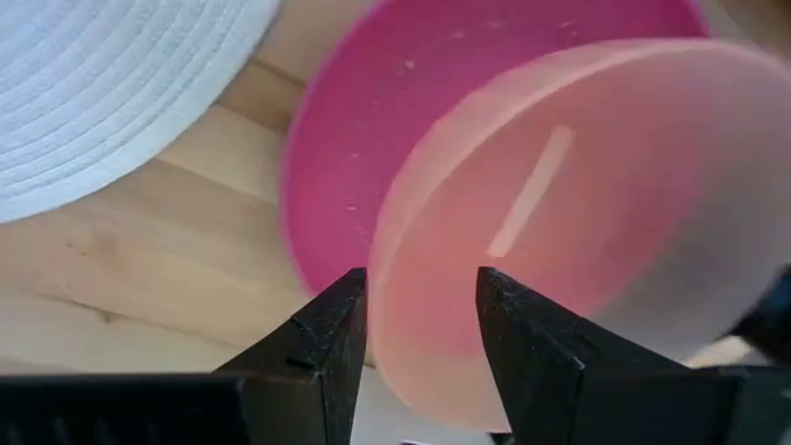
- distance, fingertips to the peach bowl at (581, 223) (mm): 120
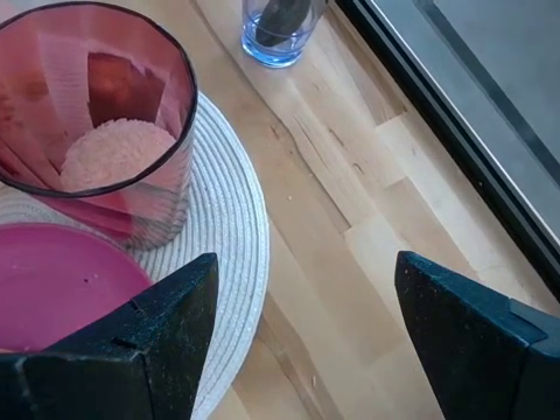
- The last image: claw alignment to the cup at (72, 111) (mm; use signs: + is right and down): (-127, -33)
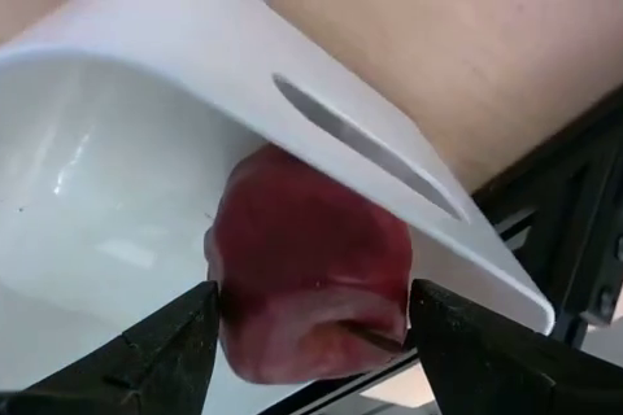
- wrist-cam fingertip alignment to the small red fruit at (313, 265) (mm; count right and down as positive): (-4, -13)
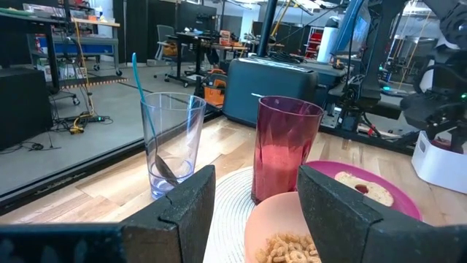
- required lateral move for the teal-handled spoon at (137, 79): left
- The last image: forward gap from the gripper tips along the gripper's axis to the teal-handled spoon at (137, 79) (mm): 205
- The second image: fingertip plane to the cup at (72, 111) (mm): 118
